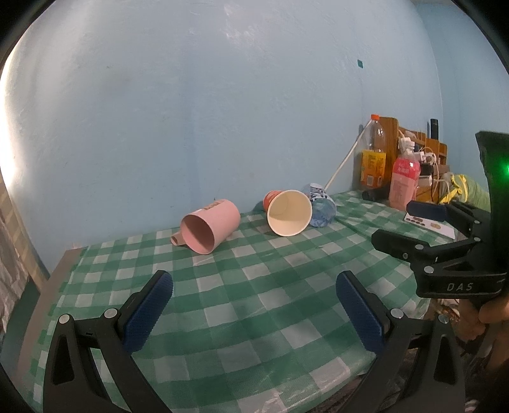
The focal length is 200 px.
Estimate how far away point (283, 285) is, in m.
0.246
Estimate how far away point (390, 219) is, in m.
0.389
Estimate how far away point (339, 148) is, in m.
0.539
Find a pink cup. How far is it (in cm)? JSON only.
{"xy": [225, 215], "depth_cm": 33.3}
